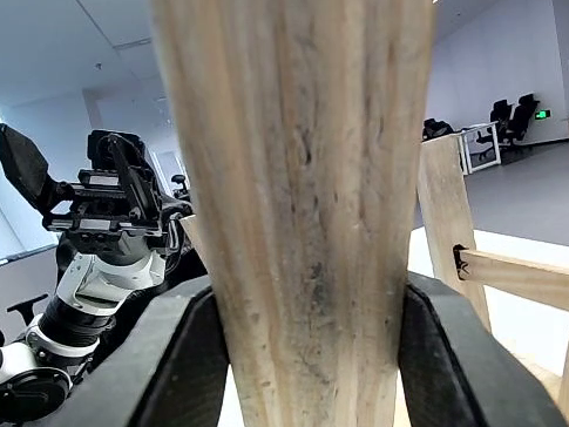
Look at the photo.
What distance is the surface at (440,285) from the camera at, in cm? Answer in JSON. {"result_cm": 7.9}
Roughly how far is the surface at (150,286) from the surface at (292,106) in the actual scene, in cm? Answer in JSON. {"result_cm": 36.9}
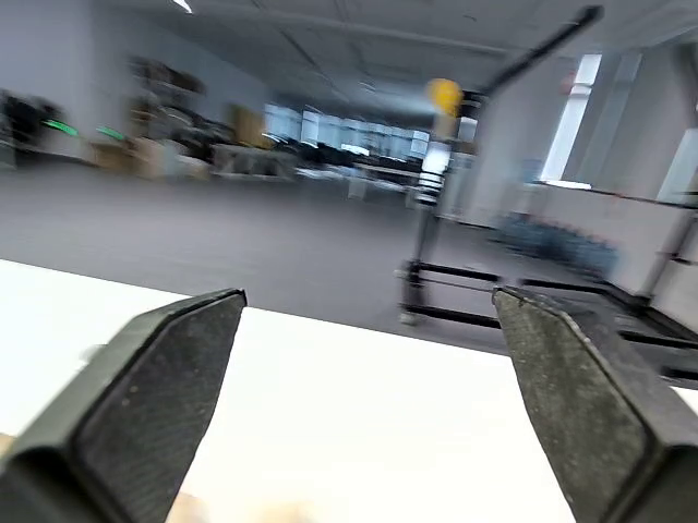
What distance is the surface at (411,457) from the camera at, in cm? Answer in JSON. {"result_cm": 25.5}
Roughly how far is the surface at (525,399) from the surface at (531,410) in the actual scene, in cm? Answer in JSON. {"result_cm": 0.4}
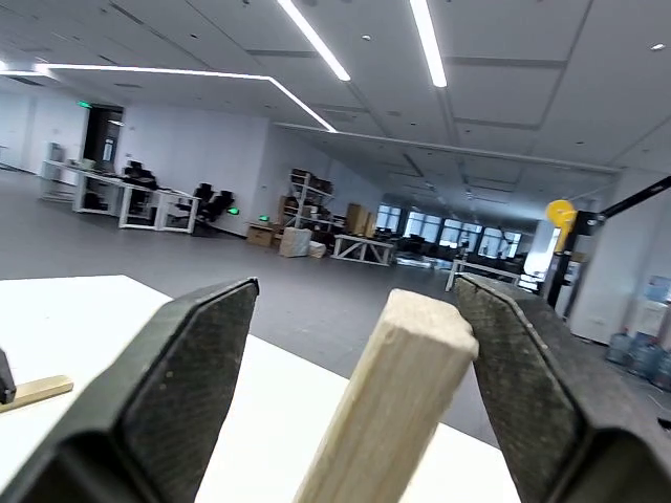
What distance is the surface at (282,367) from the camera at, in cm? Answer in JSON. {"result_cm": 44.7}
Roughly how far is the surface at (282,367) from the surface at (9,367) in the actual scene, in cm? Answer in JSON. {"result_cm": 29.8}
